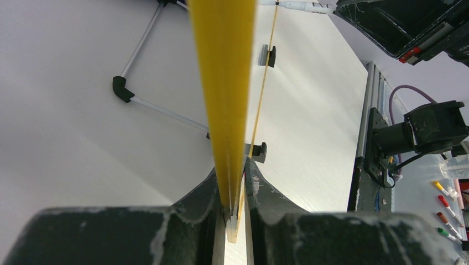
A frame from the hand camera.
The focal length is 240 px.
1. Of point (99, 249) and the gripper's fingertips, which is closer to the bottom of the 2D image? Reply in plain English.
Point (99, 249) is nearer the bottom of the 2D image than the gripper's fingertips.
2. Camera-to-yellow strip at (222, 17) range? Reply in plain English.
It's roughly 3.8 centimeters from the lens.
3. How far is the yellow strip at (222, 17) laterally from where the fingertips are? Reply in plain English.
Roughly 0.1 centimeters left.
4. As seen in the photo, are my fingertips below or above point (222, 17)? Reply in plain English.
The fingertips appear below point (222, 17) in the photo.
